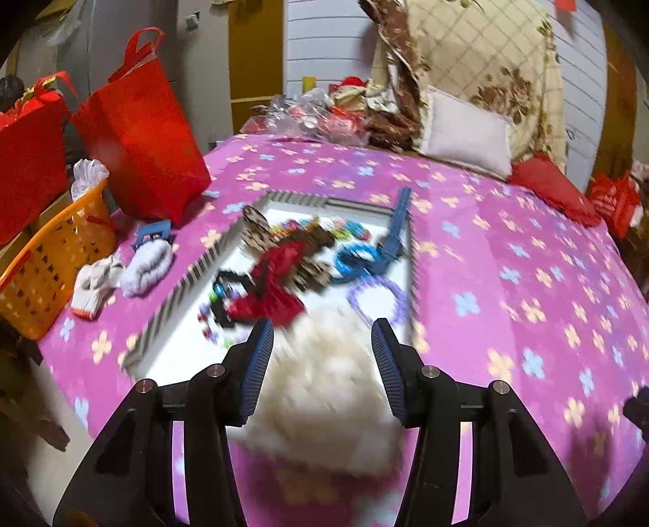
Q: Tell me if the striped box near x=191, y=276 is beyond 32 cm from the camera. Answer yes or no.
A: No
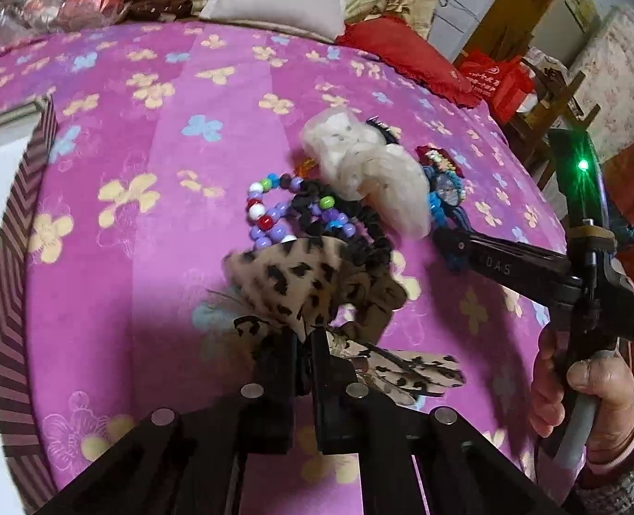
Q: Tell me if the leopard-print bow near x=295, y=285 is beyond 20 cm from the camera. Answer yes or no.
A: No
